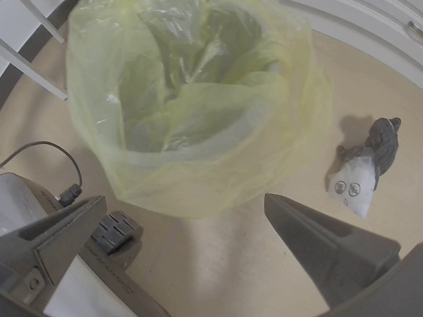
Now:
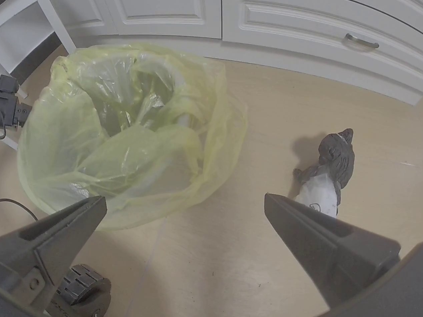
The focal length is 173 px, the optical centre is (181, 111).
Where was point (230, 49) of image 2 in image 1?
[288, 8]
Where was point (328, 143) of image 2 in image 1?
[380, 126]
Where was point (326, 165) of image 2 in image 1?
[371, 149]
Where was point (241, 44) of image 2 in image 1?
[301, 5]
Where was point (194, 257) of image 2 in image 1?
[228, 215]
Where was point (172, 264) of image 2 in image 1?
[206, 219]
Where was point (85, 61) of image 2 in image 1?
out of view
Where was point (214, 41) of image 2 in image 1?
out of view
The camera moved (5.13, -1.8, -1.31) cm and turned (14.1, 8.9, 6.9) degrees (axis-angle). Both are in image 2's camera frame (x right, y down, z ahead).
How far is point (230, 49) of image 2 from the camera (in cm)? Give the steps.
Same point in image 1: (288, 8)
Lens distortion: too large to triangulate
Depth by eye ~ 53.0 cm
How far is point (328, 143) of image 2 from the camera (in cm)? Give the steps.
Same point in image 1: (380, 126)
Lens distortion: too large to triangulate
Depth by eye ~ 24.5 cm
